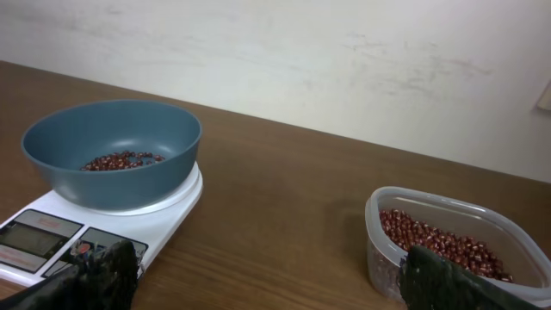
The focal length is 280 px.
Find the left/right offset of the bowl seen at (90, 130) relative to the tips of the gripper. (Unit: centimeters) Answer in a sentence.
The lateral offset of the bowl seen at (90, 130) from the gripper fingertips is 23 centimeters to the left.
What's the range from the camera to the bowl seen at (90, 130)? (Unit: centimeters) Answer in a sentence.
The bowl seen at (90, 130) is at a depth of 35 centimeters.
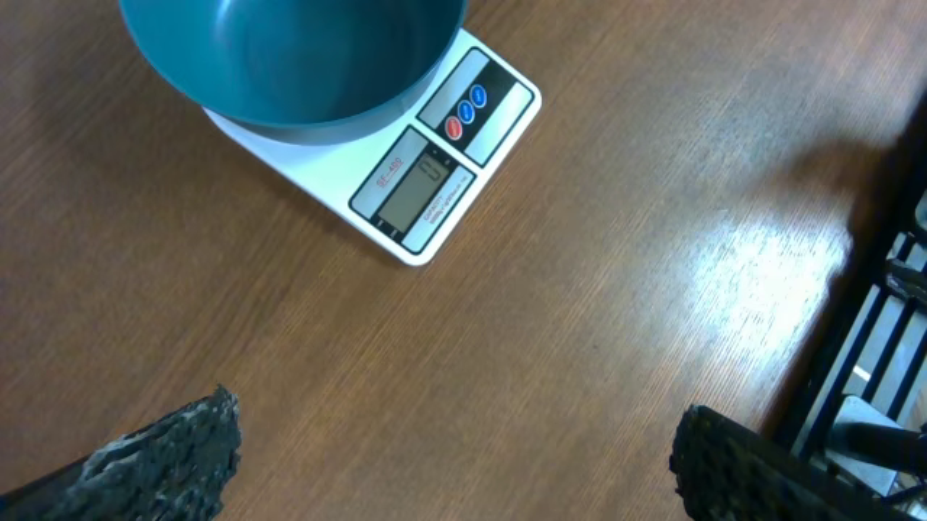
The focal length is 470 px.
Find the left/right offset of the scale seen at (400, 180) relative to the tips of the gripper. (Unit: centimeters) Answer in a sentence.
The lateral offset of the scale seen at (400, 180) from the gripper fingertips is 4 centimeters to the left.
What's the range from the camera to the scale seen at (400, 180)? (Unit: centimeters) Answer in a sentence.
The scale seen at (400, 180) is at a depth of 30 centimeters.
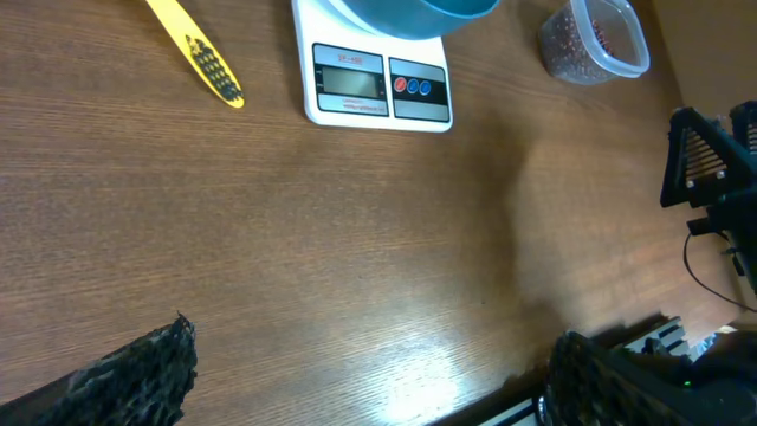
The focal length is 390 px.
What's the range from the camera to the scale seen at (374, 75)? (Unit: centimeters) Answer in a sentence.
The scale seen at (374, 75) is at a depth of 33 centimeters.
